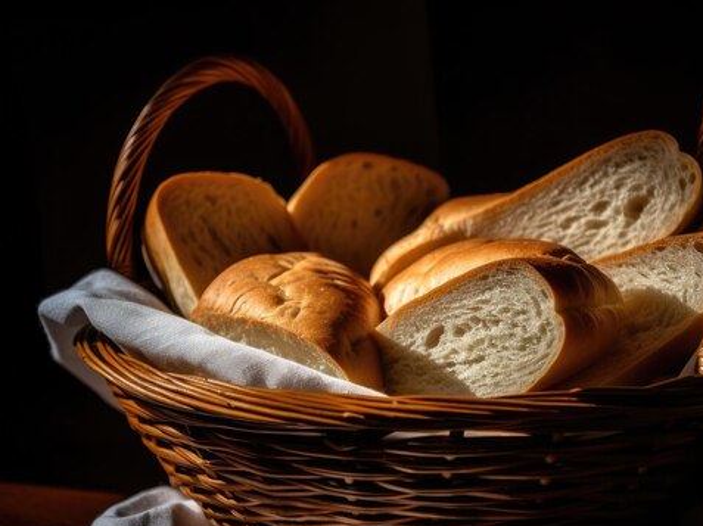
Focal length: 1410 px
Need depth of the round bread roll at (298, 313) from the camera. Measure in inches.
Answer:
31.7 in
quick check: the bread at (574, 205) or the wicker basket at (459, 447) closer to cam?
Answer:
the wicker basket
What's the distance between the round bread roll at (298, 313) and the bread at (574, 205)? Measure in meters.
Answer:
0.203 m
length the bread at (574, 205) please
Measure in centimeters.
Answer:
21.4 cm
